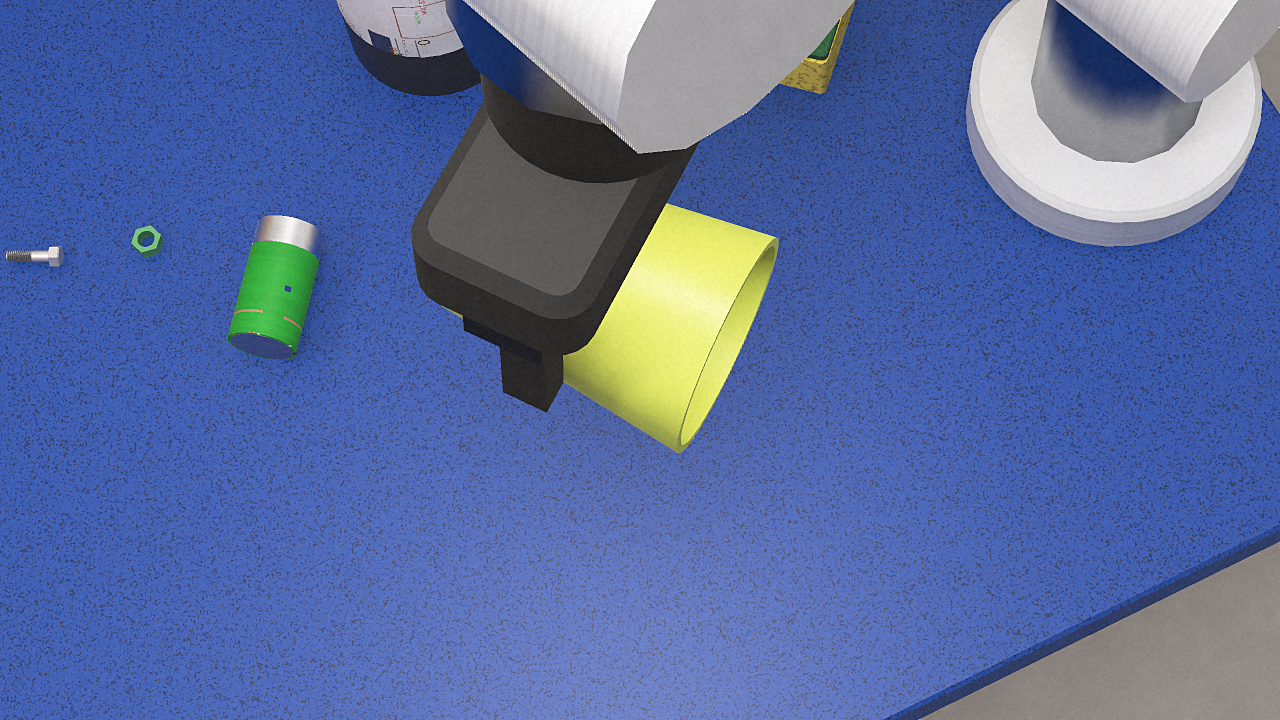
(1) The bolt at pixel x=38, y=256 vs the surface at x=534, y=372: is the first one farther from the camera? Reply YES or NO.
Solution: YES
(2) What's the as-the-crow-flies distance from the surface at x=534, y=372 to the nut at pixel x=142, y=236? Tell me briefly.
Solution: Close to 48.5 cm.
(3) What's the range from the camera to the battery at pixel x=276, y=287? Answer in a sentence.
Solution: I'd estimate 110.8 cm.
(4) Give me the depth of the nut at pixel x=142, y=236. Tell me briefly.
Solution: Roughly 115.4 cm from the viewpoint.
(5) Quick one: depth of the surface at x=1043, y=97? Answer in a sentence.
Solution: The surface at x=1043, y=97 sits about 109.8 cm away.
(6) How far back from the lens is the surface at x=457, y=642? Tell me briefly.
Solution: 107.4 cm or so.
